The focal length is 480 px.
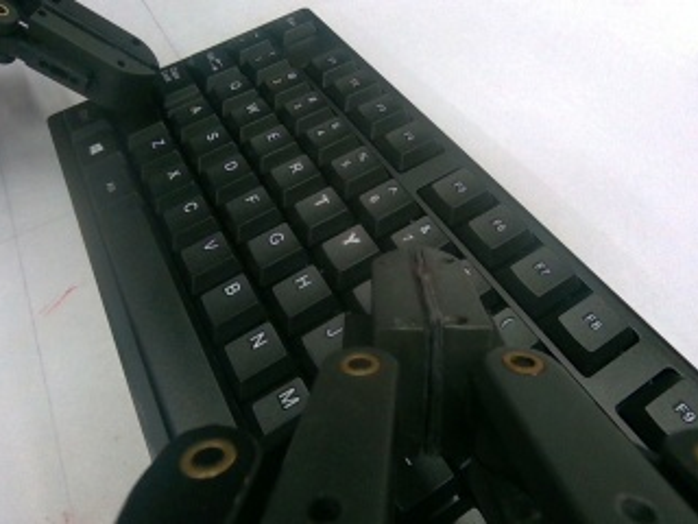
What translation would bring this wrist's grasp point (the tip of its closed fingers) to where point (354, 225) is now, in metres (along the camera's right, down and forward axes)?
(-0.012, -0.018, 0.039)

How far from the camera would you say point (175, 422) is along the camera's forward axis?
123 mm

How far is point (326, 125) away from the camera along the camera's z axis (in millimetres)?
173

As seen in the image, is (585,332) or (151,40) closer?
(585,332)

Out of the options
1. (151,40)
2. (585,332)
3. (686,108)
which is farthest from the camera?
(151,40)

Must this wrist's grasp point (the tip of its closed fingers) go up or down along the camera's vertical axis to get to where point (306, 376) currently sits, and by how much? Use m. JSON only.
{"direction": "down", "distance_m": 0.024}

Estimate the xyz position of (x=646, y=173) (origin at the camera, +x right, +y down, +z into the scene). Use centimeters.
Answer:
(11.3, -3.4, 17.4)

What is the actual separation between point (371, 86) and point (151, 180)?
0.291 ft

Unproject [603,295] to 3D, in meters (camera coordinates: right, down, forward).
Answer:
(0.069, 0.009, 0.125)

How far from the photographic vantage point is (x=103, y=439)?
14.0 centimetres

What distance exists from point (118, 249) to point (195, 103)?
69 millimetres

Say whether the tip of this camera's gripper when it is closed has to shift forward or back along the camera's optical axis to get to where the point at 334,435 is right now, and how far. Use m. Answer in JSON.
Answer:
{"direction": "back", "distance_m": 0.055}

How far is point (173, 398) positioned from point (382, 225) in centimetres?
7.6

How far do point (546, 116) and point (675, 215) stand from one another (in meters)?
0.064

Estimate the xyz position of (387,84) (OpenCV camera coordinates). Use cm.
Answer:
(1.5, -7.0, 18.5)

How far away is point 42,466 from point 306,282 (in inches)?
3.59

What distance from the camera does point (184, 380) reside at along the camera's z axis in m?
0.129

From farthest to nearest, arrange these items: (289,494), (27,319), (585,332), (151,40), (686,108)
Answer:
(151,40) > (686,108) > (27,319) > (585,332) > (289,494)

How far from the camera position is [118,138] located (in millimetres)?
189

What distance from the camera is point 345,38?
0.777ft

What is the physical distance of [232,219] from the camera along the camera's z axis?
155 mm

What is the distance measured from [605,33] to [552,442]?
236 millimetres

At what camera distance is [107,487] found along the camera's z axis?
5.23 inches

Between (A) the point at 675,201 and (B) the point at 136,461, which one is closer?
(B) the point at 136,461

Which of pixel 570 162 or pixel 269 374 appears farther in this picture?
pixel 570 162

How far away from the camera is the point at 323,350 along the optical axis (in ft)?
0.413

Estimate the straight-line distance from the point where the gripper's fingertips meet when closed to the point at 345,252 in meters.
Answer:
0.035
